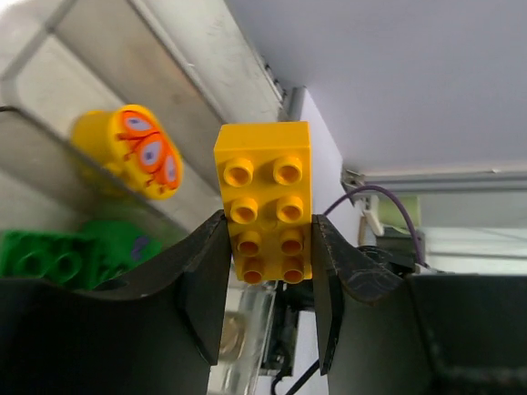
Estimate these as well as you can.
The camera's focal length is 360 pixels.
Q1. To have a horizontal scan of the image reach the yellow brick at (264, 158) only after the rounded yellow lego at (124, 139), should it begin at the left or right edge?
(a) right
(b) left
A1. (b) left

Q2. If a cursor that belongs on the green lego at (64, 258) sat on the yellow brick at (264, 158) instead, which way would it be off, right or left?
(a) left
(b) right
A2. (b) right

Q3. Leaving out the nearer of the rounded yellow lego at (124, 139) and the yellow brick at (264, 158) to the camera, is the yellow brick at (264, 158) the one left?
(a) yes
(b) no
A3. (b) no

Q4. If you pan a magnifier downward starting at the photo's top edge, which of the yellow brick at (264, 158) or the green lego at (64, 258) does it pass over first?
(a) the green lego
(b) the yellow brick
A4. (b) the yellow brick

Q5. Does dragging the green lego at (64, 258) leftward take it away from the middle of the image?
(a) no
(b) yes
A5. (b) yes

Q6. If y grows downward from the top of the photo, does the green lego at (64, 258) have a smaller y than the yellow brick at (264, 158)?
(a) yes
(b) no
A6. (b) no

